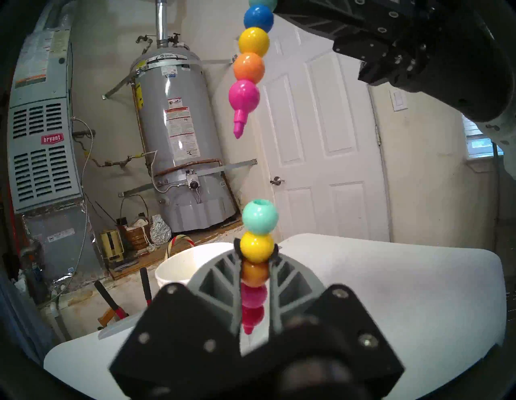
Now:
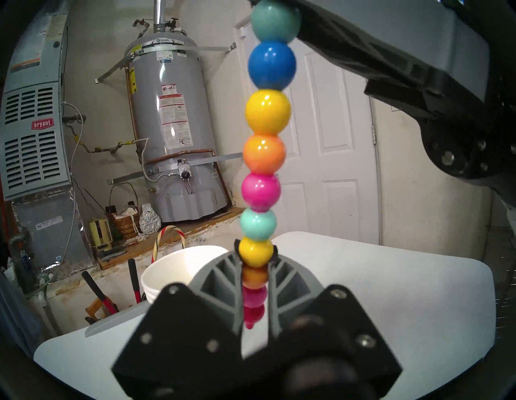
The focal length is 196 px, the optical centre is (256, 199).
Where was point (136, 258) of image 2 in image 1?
[148, 268]
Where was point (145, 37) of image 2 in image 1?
[149, 53]
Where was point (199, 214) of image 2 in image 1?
[208, 222]
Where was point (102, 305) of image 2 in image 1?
[115, 314]
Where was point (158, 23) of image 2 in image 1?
[161, 38]
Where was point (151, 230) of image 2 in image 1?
[161, 240]
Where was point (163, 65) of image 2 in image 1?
[168, 79]
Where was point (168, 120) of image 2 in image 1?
[175, 133]
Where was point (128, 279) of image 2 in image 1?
[140, 289]
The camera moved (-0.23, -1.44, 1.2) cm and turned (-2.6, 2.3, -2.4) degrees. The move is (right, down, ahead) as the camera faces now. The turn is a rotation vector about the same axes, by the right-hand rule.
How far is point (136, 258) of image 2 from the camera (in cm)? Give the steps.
Same point in image 1: (148, 268)
Lens distortion: too large to triangulate
Estimated depth ≈ 100.3 cm
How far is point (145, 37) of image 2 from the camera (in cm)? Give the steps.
Same point in image 1: (149, 53)
Lens distortion: too large to triangulate
Estimated depth ≈ 121.1 cm
